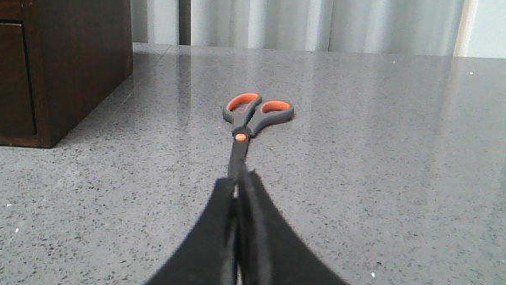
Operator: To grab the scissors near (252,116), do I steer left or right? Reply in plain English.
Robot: Pretty sure it's right.
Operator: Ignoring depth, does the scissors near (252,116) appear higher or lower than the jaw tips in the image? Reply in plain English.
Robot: In the image, the scissors near (252,116) appears higher than the jaw tips.
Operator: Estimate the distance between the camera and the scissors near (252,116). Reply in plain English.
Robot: Its depth is about 18 inches.
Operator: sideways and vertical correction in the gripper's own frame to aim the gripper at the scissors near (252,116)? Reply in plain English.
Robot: Move the gripper 1 inch to the right and 5 inches down.
